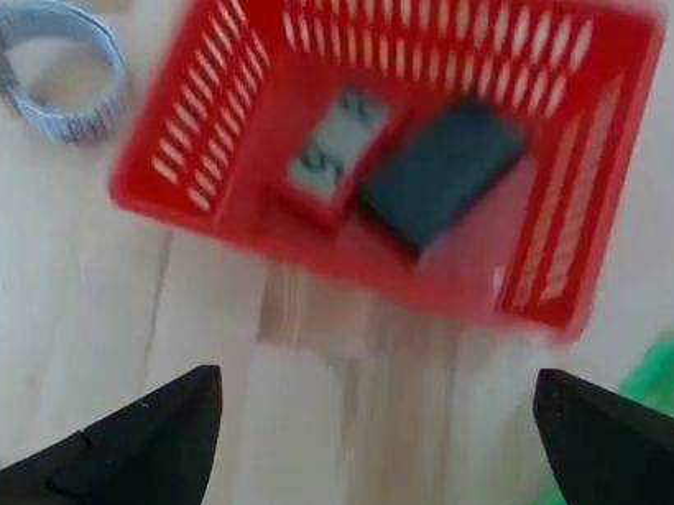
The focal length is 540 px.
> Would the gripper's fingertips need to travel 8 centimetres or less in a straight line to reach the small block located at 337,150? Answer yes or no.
no
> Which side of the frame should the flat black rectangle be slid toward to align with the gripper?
left
